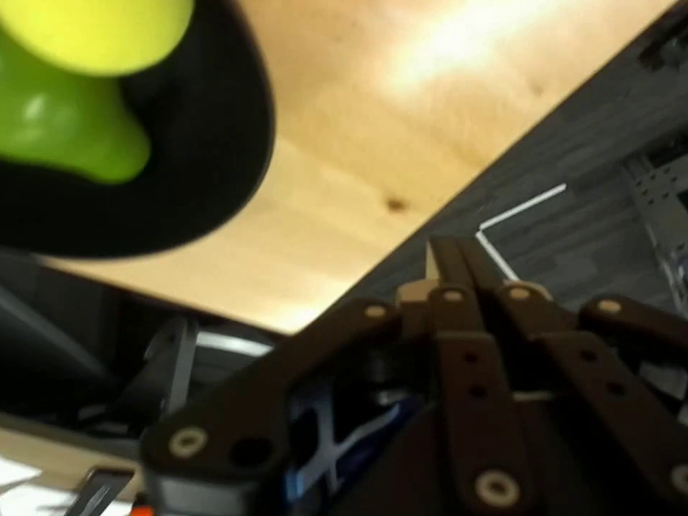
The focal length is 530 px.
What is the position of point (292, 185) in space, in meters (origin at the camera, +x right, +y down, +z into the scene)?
(-0.029, -0.041, 0.299)

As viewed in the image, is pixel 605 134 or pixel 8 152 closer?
pixel 8 152

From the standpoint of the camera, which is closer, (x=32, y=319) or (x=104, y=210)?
(x=104, y=210)

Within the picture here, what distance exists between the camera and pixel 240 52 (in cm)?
20.5

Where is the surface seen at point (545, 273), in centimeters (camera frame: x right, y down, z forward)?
(61.2, 4.7, 156.1)

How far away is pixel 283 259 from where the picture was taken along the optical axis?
343mm

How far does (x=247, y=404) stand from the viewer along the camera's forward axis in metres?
0.090

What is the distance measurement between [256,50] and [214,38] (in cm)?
3.4

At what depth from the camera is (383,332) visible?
0.114 meters

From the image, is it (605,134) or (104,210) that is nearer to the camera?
(104,210)

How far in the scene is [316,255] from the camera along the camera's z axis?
0.342 m

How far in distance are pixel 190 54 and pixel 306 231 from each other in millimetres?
125

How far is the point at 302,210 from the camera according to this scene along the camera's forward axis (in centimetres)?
31.3

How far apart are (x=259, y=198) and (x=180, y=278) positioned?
0.090m

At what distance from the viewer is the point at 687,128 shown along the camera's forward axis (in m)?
1.215

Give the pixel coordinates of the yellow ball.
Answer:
[104,34]

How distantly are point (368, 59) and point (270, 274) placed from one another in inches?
6.33

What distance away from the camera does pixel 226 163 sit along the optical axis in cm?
24.4
